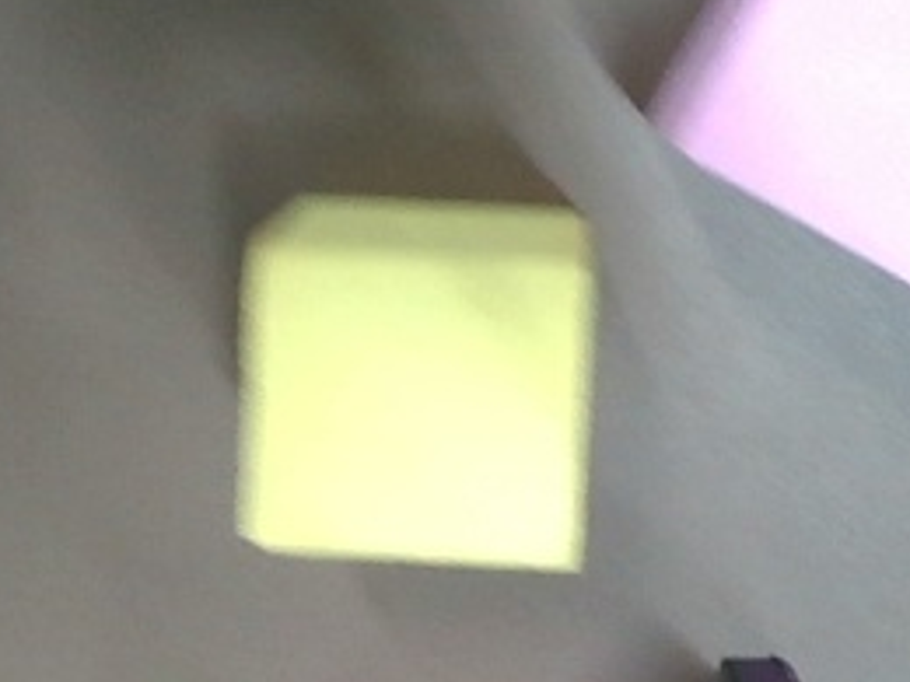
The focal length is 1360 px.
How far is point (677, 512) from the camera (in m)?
0.305
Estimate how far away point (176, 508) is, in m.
0.314
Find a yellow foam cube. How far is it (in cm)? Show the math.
Location: (418, 330)
Edge pixels: (246, 374), (589, 389)
Size in pixels = sqrt((589 - 246)^2 + (389 - 374)^2) = 343 px
Physical size: about 6.1 cm
Distance from the camera = focal length * physical size / size in pixels = 1360 * 6.1 / 343 = 24.2 cm
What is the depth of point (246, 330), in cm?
30.6
